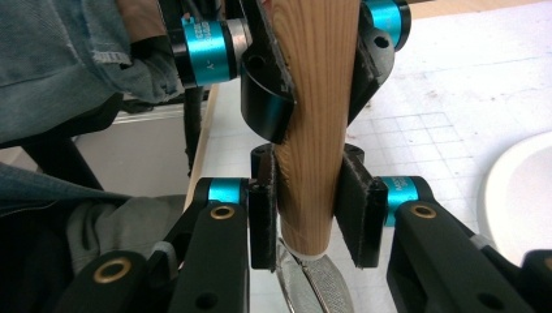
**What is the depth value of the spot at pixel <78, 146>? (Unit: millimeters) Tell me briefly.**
Estimated at 1368 mm.

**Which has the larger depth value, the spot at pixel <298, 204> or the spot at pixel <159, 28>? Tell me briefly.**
The more distant is the spot at pixel <159, 28>.

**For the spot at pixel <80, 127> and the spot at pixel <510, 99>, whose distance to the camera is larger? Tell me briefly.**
It's the spot at pixel <80, 127>.

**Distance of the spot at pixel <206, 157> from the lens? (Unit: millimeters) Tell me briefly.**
Somewhere near 284 mm.

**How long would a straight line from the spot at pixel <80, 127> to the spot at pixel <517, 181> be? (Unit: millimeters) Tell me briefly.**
Somewhere around 445 mm.

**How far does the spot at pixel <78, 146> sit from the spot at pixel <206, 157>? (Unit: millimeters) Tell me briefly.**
Straight line: 1403 mm.

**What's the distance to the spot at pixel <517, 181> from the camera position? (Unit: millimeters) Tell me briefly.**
The camera is 206 mm from the spot at pixel <517, 181>.

